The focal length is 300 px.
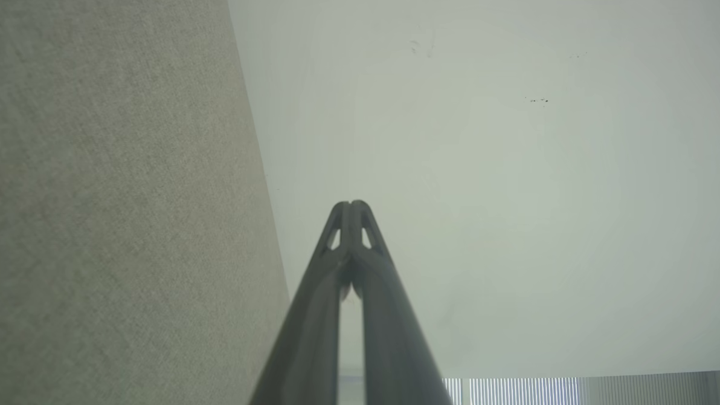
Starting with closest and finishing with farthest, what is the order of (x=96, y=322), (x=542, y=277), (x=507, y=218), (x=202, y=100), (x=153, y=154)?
(x=96, y=322) < (x=153, y=154) < (x=202, y=100) < (x=507, y=218) < (x=542, y=277)

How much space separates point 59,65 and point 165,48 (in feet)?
0.280

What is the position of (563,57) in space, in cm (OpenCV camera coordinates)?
(37.0, -26.5, 51.2)

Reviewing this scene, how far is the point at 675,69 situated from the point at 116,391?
0.901 metres

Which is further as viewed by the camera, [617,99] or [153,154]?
[617,99]

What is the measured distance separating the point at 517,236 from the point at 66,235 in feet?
2.773

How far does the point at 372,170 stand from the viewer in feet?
2.162

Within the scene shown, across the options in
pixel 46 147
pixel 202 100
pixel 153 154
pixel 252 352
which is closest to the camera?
pixel 46 147

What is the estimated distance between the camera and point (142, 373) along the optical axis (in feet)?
0.626

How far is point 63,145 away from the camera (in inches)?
5.24

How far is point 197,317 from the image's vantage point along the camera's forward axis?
249mm

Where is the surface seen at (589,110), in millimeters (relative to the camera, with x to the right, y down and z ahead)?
(462, -185, 572)

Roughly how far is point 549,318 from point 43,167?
3.619 ft

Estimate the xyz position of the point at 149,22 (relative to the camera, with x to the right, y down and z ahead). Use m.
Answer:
(-0.139, -0.118, 0.183)

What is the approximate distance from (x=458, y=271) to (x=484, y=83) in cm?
52.6

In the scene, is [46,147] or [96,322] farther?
[96,322]

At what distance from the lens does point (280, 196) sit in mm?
700

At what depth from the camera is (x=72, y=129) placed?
0.137 metres

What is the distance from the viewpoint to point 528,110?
1.887ft

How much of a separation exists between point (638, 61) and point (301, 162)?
0.688 meters

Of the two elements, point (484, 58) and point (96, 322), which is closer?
point (96, 322)

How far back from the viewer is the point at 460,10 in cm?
47.5

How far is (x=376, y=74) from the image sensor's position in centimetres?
53.6
